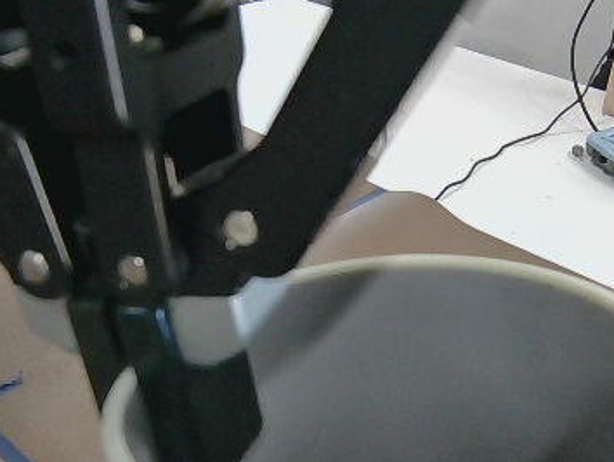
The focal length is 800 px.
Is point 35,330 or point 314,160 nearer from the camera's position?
point 314,160

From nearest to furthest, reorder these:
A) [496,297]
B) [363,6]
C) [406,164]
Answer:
[363,6] < [496,297] < [406,164]

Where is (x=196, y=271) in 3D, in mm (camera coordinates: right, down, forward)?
(-16, 6, 118)

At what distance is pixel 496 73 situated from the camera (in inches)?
52.19

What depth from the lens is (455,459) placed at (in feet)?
0.53

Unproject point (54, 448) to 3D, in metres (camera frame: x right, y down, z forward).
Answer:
(-0.140, 0.121, 0.448)

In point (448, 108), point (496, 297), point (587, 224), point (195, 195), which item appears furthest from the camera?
point (448, 108)

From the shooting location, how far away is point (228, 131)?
0.408 ft

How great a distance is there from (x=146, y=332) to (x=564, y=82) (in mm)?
1279

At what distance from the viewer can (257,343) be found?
0.15m

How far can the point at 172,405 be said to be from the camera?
0.13 meters

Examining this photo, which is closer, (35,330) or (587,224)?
(35,330)

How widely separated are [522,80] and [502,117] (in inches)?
6.50

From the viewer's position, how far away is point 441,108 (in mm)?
1184

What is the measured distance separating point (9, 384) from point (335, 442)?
380mm

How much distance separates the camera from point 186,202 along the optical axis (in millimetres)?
114

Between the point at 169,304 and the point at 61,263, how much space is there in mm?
17

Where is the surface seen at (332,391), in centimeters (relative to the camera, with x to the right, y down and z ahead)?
(0.5, 3.3, 16.3)

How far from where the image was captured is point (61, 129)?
4.19 inches

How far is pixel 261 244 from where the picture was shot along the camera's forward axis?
11.2 cm

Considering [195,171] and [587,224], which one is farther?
[587,224]

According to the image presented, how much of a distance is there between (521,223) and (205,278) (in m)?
0.82
